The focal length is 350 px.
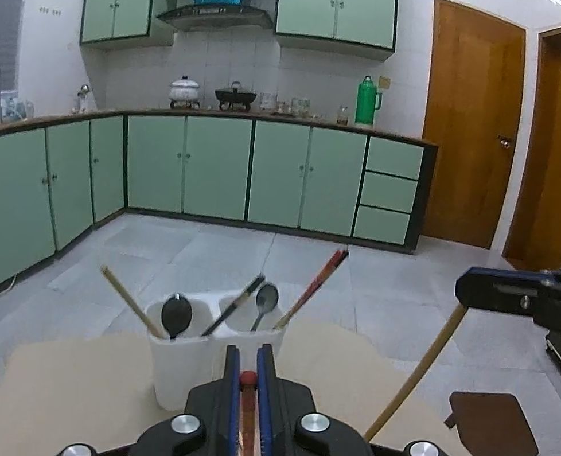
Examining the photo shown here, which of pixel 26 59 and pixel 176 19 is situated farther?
pixel 176 19

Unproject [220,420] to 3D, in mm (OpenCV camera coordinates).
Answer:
(-14, 48, 78)

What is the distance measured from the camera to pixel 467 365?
1.26m

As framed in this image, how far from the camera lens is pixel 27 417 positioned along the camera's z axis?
0.950 feet

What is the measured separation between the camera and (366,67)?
96.97 inches

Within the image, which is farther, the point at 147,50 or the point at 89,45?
the point at 147,50

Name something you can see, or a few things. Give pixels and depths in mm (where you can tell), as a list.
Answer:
- white two-compartment holder [190,361]: 327 mm
- beige table [63,390]: 347 mm
- red-ended chopstick [247,424]
- brown stool [491,433]: 652 mm

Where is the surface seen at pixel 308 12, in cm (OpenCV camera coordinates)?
(21.6, -141.8, 199.0)

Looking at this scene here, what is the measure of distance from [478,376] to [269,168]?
67.55 inches

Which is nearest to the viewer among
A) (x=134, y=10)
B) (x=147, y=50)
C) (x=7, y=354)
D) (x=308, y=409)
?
(x=308, y=409)

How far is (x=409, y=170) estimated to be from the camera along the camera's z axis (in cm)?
215.2

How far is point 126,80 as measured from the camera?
8.773 feet

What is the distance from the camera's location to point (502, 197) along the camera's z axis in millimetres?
2627

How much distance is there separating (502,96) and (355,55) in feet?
4.21

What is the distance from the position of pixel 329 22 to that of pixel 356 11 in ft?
0.66

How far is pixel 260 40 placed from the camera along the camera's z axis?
97.75 inches

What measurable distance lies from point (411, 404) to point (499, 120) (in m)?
2.85

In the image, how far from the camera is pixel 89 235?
2.04 meters
